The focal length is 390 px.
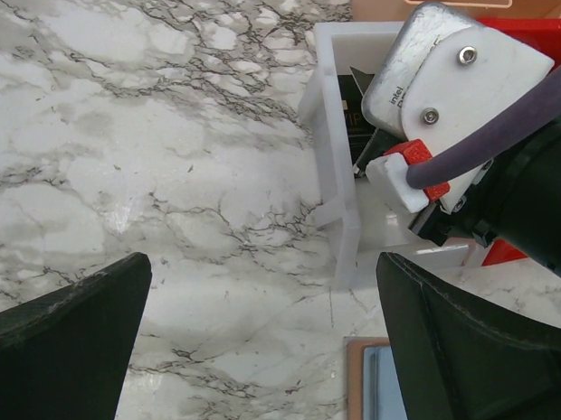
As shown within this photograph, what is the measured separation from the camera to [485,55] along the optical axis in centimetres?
11.5

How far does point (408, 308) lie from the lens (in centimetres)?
11.5

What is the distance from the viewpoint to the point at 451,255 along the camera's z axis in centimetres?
28.9

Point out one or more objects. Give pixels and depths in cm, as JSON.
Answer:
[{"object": "bin", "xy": [340, 172], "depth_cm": 24.5}]

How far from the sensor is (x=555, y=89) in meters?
0.08

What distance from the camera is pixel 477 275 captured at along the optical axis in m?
0.34

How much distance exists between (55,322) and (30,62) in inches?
11.70

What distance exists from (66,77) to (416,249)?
0.30 metres

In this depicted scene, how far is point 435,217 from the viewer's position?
0.18m

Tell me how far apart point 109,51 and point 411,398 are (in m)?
0.32

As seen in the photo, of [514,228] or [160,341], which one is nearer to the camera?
[514,228]

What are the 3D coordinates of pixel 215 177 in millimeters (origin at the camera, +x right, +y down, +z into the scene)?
(-51, -26, 313)

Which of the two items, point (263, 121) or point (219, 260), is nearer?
point (219, 260)

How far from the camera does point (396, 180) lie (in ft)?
0.41

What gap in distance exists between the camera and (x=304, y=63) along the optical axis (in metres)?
0.34

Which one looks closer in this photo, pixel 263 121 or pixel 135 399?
pixel 135 399

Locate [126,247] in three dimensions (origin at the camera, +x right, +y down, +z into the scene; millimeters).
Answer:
(-116, 28, 295)

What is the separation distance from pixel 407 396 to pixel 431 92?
0.09m
